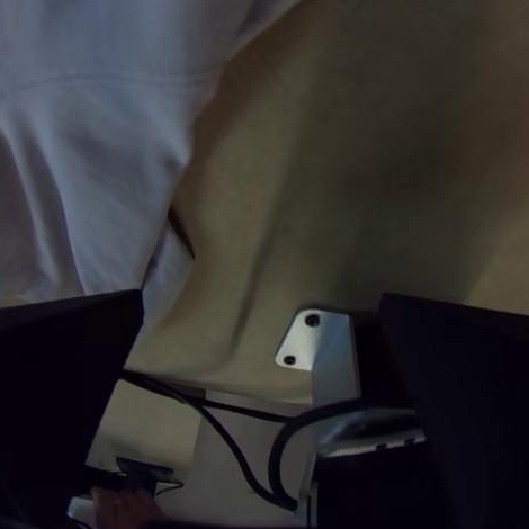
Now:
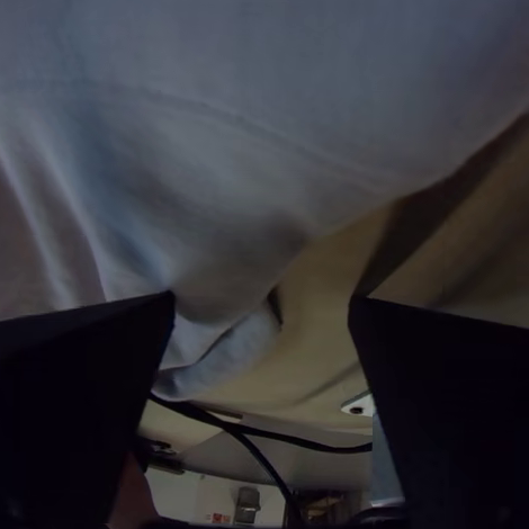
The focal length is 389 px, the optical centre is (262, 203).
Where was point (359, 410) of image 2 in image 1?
[292, 359]
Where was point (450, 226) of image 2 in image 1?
[245, 124]
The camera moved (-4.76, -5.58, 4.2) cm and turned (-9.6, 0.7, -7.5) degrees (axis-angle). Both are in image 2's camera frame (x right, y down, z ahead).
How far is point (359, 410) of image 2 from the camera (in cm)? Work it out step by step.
Same point in image 1: (292, 359)
Lens distortion: too large to triangulate
Estimated depth ~ 18.1 cm
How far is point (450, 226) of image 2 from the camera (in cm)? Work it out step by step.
Same point in image 1: (245, 124)
Lens distortion: too large to triangulate
Estimated depth ~ 8.5 cm
